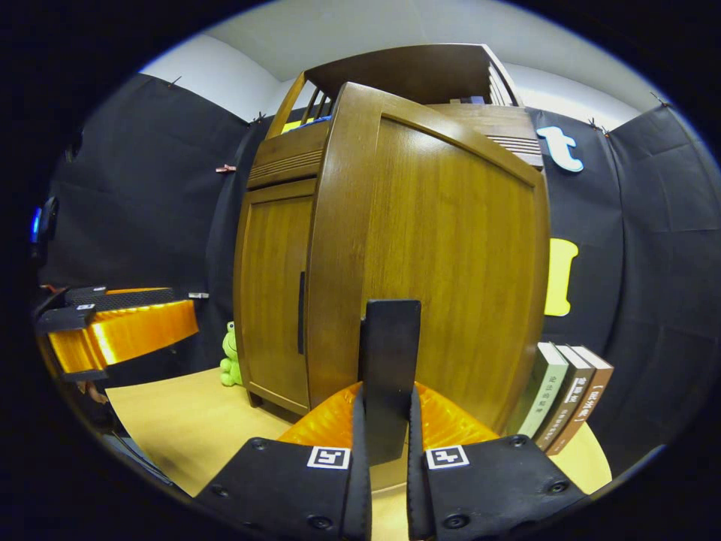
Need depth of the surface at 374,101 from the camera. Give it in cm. Approximately 13.3 cm
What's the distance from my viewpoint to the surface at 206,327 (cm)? Approximately 92.8 cm
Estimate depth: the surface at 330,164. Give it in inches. Approximately 4.9 in
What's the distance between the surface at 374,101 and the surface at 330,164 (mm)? Approximately 76 mm
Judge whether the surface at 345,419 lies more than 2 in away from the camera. Yes
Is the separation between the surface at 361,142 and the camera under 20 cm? Yes
